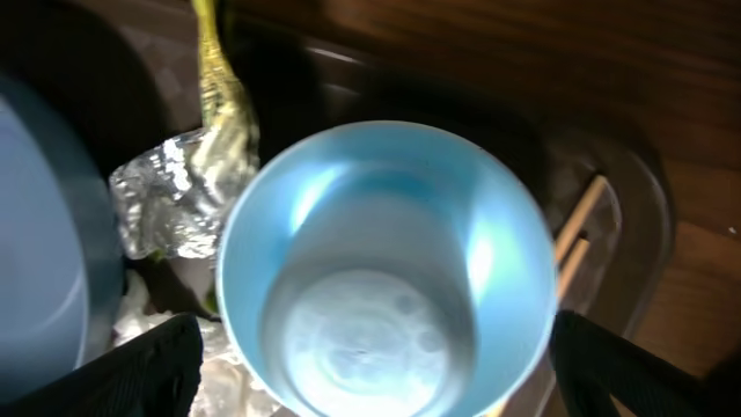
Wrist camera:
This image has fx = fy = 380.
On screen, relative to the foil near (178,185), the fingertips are lower.
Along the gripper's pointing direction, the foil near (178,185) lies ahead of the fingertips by 9 cm.
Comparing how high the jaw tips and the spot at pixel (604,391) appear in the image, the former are higher.
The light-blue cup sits 2 cm from the gripper's fingertips.
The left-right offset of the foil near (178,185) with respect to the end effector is 9 cm to the left.
